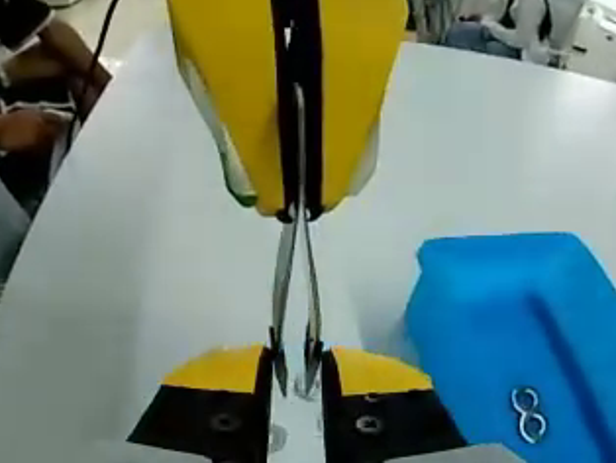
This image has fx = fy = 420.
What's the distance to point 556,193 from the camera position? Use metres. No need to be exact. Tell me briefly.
I'd estimate 0.36 m.
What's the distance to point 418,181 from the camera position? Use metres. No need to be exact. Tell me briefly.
I'd estimate 0.35 m.
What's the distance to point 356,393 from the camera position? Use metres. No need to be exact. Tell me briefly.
I'd estimate 0.09 m.
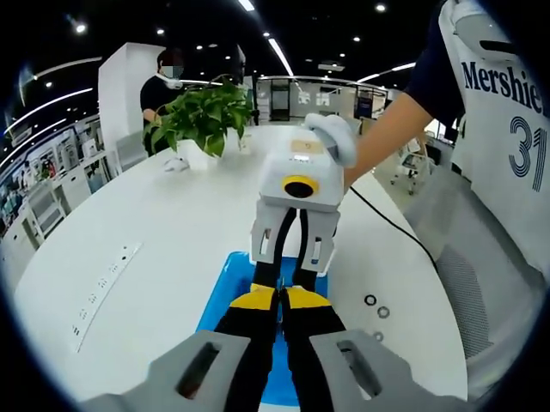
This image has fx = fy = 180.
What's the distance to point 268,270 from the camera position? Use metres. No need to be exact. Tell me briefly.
I'd estimate 0.16 m.
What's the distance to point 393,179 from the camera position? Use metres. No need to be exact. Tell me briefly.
I'd estimate 2.29 m.
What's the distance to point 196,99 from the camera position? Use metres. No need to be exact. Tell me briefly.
I'd estimate 0.47 m.
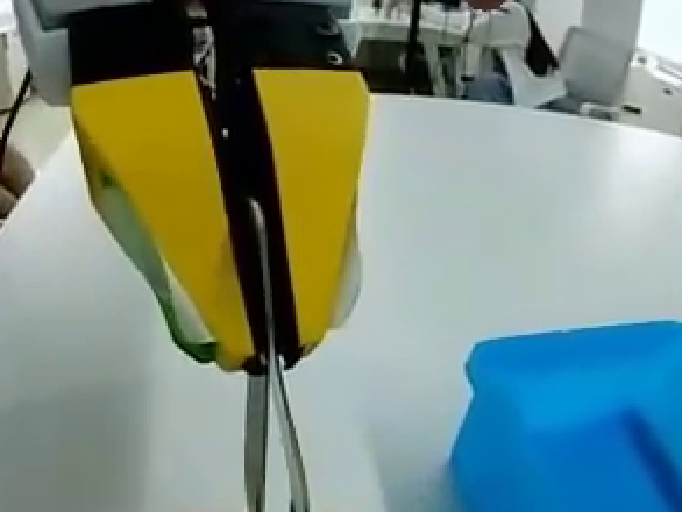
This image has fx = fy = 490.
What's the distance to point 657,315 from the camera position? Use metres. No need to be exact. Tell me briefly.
I'd estimate 0.27 m.
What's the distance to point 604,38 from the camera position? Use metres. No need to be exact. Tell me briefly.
I'd estimate 2.02 m.
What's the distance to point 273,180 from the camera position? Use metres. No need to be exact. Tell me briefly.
I'd estimate 0.08 m.
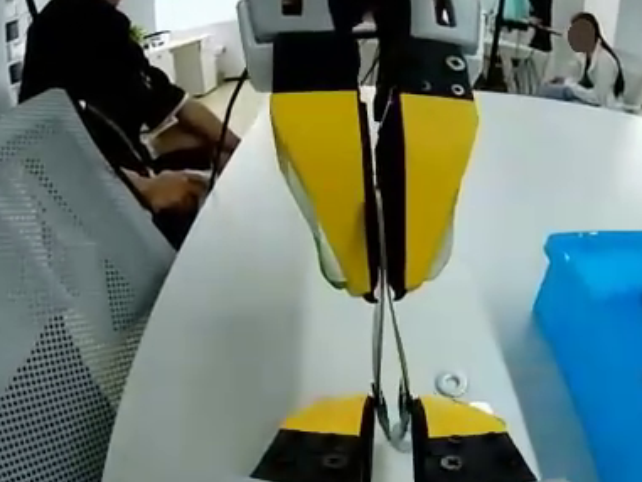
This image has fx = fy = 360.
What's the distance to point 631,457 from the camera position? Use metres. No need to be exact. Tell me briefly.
I'd estimate 0.08 m.
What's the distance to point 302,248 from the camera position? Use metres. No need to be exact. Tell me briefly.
I'd estimate 0.25 m.
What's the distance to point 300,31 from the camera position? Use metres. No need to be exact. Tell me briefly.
I'd estimate 0.09 m.
